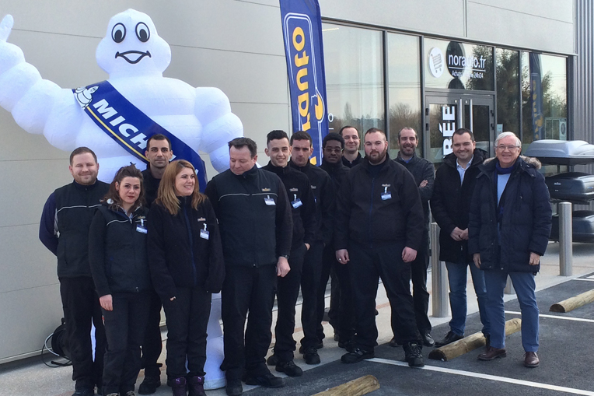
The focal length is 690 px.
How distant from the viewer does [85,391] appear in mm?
5074

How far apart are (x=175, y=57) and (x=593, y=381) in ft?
16.3

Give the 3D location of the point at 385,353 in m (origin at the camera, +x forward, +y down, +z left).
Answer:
(6.19, 1.39, -0.79)

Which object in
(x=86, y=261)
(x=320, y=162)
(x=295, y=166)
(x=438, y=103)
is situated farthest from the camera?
(x=438, y=103)

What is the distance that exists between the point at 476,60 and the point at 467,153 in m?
6.46

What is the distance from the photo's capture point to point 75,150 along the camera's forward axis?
502cm

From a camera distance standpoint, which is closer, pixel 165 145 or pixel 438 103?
pixel 165 145

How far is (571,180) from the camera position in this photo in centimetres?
1170

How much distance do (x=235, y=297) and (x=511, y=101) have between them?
961 cm

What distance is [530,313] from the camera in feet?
18.7

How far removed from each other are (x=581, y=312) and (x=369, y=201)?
3318 millimetres

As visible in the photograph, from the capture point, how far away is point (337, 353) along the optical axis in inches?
245

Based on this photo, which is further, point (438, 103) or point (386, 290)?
point (438, 103)

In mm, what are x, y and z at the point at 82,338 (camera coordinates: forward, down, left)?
(5033, 1024, 1564)

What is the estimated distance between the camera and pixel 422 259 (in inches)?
249

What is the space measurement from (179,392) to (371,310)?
1.84 m

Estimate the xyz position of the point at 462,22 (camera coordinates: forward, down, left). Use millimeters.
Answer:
(11468, -2888, -2728)

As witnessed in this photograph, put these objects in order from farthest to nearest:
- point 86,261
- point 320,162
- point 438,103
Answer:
1. point 438,103
2. point 320,162
3. point 86,261

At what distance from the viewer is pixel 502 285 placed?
5847mm

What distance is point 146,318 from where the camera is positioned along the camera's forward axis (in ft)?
16.2

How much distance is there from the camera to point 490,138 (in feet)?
41.2

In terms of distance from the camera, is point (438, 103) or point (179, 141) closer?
point (179, 141)

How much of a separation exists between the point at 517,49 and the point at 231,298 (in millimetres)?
9752
